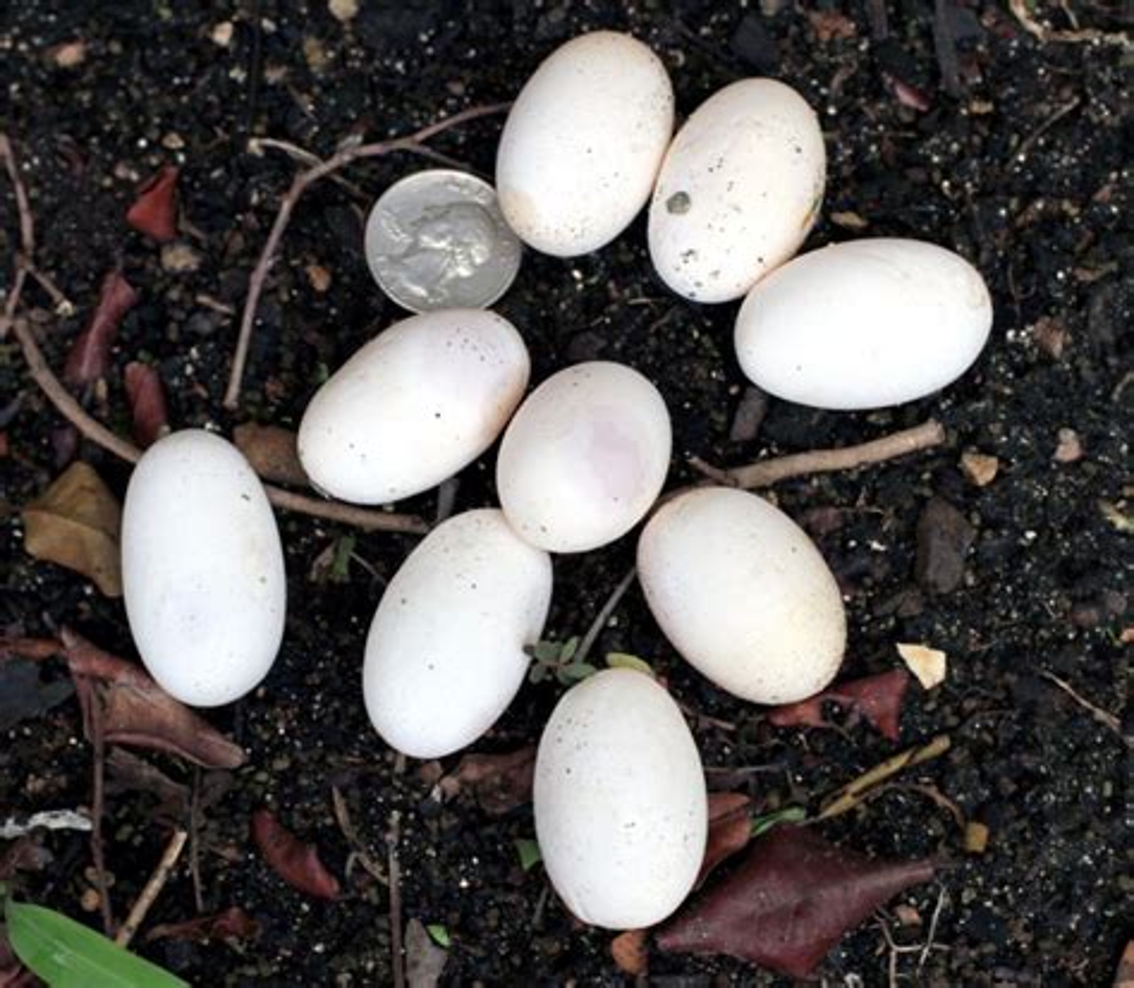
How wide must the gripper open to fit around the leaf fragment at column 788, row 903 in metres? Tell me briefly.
About 0.022 m across.
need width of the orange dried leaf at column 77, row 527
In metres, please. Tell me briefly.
It's about 0.016 m across.
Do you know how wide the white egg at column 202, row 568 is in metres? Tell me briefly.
About 0.024 m, judging by the image.
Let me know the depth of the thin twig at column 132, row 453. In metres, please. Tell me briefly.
0.449 m or so.
